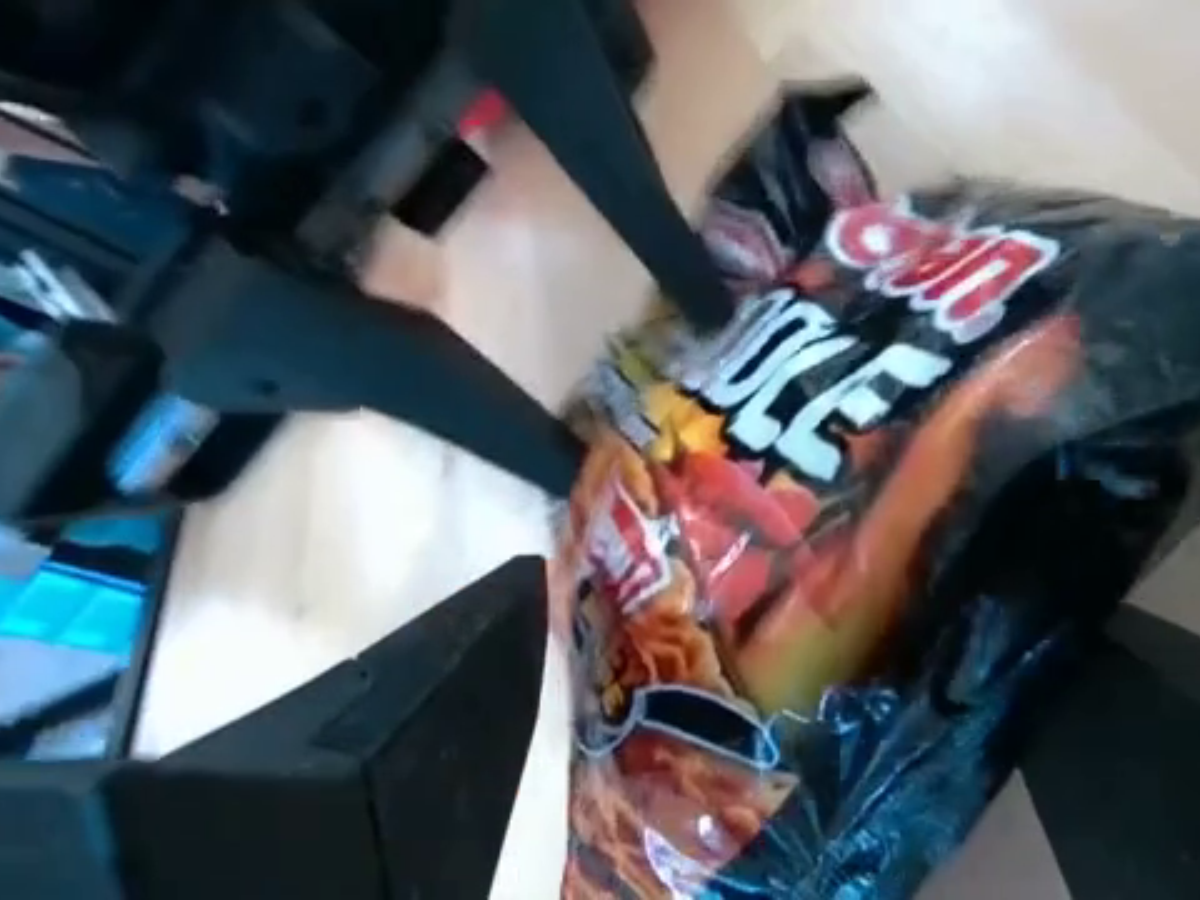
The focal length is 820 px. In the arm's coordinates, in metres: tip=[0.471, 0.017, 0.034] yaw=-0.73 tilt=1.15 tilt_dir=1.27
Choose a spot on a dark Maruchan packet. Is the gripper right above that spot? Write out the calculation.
Dark Maruchan packet: pixel (1021, 371)
Spot straight below the gripper: (757, 588)
Error right in the image ≈ 0.044 m
Error up in the image ≈ 0.003 m
Image right, in the arm's axes = (cos(yaw), sin(yaw)) = (cos(-0.73), sin(-0.73)) = (0.745, -0.667)
Image up, in the arm's axes = (-sin(yaw), cos(yaw)) = (0.667, 0.745)
Move = error right × image right + error up × image up = 0.044 × (0.745, -0.667) + 0.003 × (0.667, 0.745) = (0.035, -0.027) m
Goal = tip + move = (0.471, 0.017) + (0.035, -0.027) = (0.506, -0.010) m
Distance to move = √(0.035² + (-0.027)²) = 0.044 m
Lined up (within 0.02 m)? 0.044 ≥ 0.02, so no
